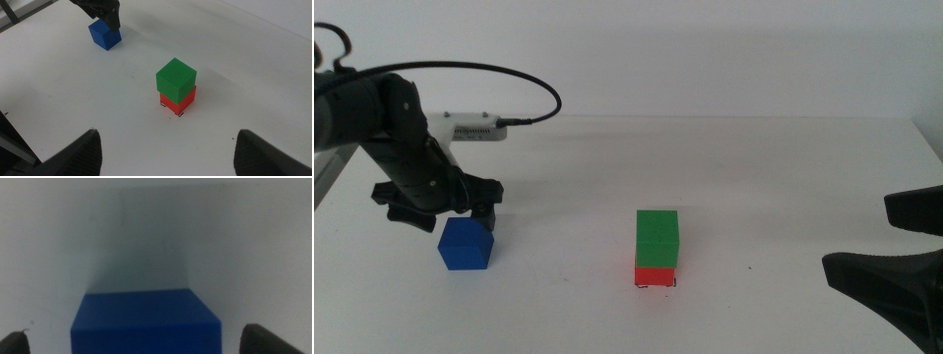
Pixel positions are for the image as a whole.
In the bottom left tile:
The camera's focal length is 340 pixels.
Say the depth of the cube at x=145, y=346. Roughly is fine.
Roughly 12 centimetres.
between point x=34, y=223 and point x=272, y=322 which is further from camera
Point x=272, y=322.
What's the camera depth reading for point x=231, y=220? Roughly is fine.
Roughly 17 centimetres.
What is the distance between the camera and point x=194, y=204? Roughly is fine.
Roughly 16 centimetres.
Straight-line distance, the cube at x=145, y=346 to point x=52, y=302? Roughly is fine.
Roughly 6 centimetres.
How far into the scene is point x=183, y=270, counting from the camera? Roughly is fine.
Roughly 17 centimetres.
Less than 8 centimetres between the lens and point x=306, y=348?
No.
